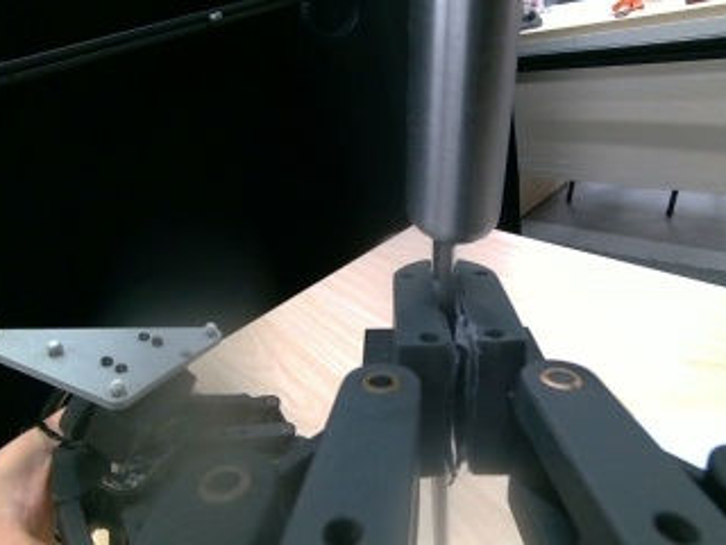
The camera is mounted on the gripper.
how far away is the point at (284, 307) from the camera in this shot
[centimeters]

I'd estimate 66.5 cm.

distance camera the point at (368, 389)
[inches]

2.7 in.

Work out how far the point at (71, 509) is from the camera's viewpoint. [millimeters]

It's 209 mm away.

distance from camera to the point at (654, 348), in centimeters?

The depth is 40.7 cm.

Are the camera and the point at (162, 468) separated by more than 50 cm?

No.

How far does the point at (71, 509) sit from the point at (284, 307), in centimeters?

45.9 cm

